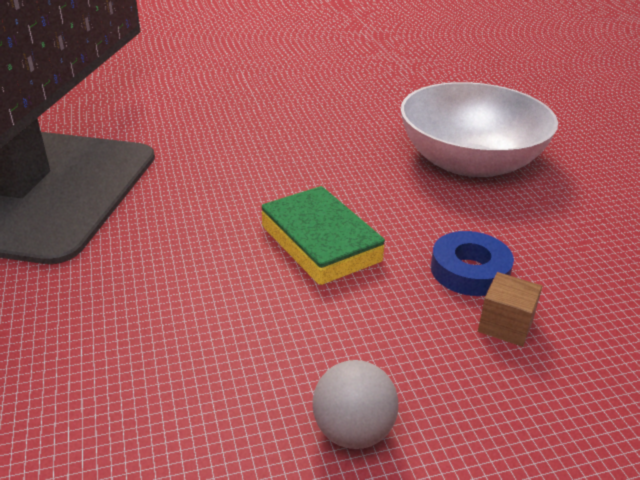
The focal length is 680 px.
Operator: What's the z-distance of the cube at 509,308 from the camera?
A. 0.191 meters
B. 0.521 meters
C. 0.315 meters
Robot: B.
Operator: What's the z-distance of the ball at 355,404 from the camera?
A. 0.422 meters
B. 0.251 meters
Robot: A.
Operator: What's the z-distance of the sponge at 322,234 from the camera?
A. 0.609 meters
B. 1.063 meters
C. 1.854 meters
D. 0.349 meters
Robot: A.
Operator: What's the z-distance of point 490,87 from the camera?
A. 0.807 meters
B. 1.151 meters
Robot: A.
Operator: What's the z-distance of point 307,383 from the camera?
A. 0.776 meters
B. 0.501 meters
Robot: B.
Operator: What's the z-distance of point 547,35 from the camera?
A. 2.247 meters
B. 1.125 meters
C. 1.590 meters
Robot: B.
